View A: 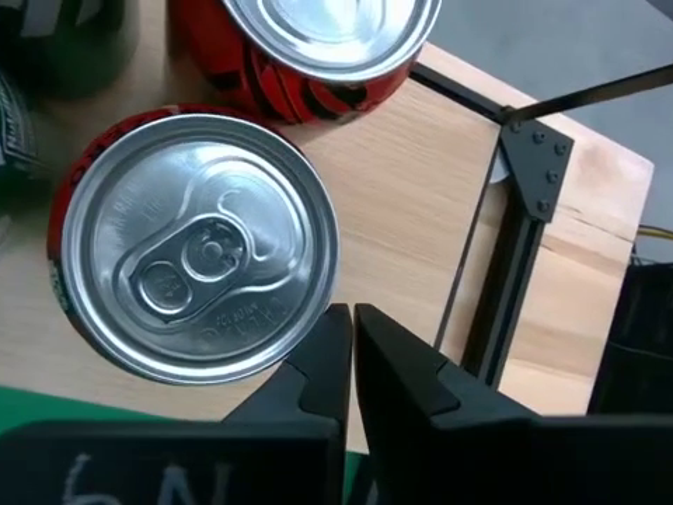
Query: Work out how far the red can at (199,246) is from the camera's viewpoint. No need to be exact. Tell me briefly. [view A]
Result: The depth is 89 millimeters.
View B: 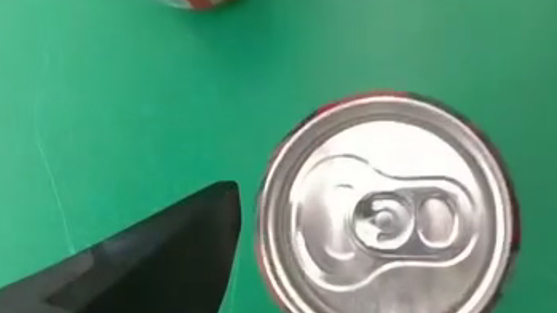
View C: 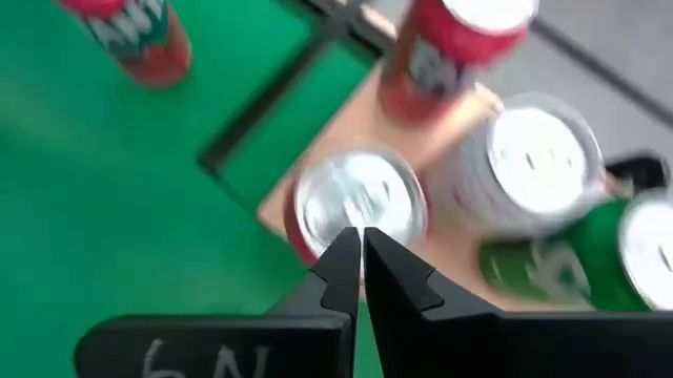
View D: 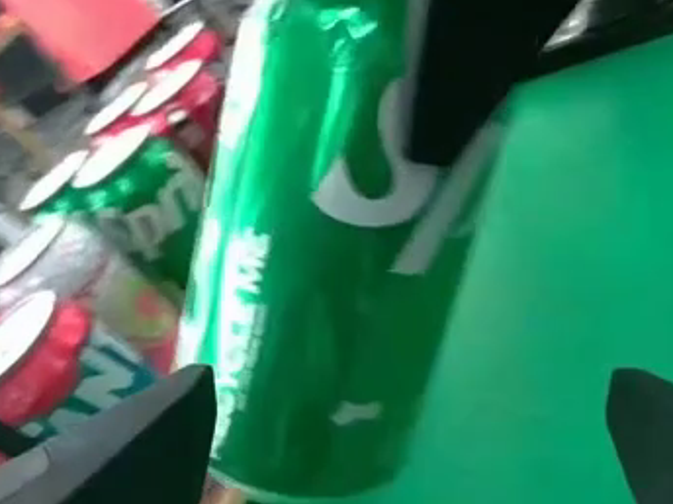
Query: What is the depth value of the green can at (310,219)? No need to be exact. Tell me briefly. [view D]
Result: 127 millimeters, roughly.
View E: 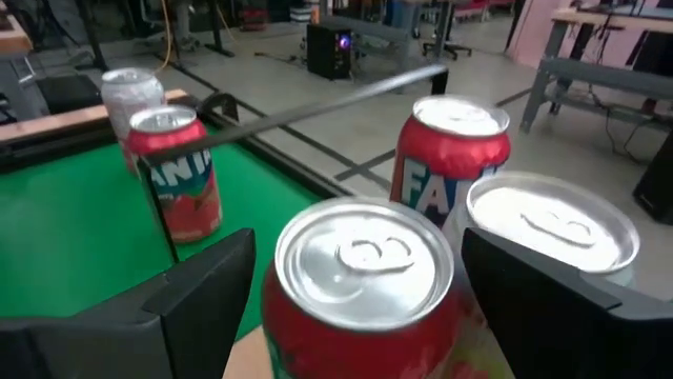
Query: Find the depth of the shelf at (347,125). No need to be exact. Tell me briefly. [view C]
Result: Looks like 278 millimeters.
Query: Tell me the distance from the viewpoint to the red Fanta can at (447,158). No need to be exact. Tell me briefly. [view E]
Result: 181 millimeters.
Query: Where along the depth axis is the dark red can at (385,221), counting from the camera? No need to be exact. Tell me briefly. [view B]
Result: 104 millimeters.
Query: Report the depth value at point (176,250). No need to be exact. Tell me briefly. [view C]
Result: Roughly 289 millimeters.
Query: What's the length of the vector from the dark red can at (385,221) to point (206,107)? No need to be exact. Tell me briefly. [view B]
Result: Straight line: 160 millimeters.
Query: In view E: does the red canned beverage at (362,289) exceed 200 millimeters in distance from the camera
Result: No
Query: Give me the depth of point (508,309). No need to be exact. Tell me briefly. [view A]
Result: The depth is 315 millimeters.
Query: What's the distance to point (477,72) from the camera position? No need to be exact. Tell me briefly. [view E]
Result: 3365 millimeters from the camera.
